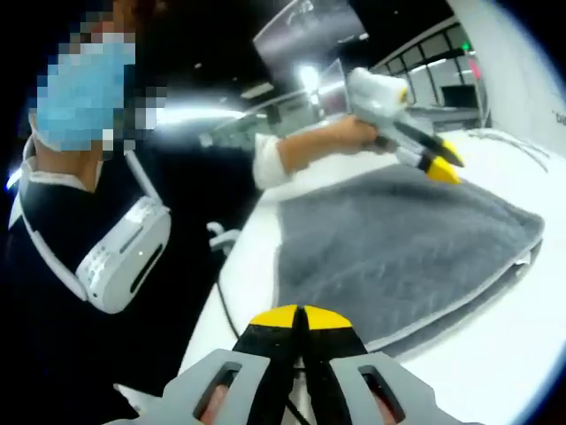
**Find the distance between the surface at (433, 302) and the camera. Round it.**
11 cm

**Please report the distance between the lens and the surface at (291, 300). Round it.**
18 cm

**Would you say the surface at (326, 297) is behind the surface at (402, 197), depth-wise, from the camera's view?**
no

**The surface at (294, 103) — depth? Round it.**
464 cm

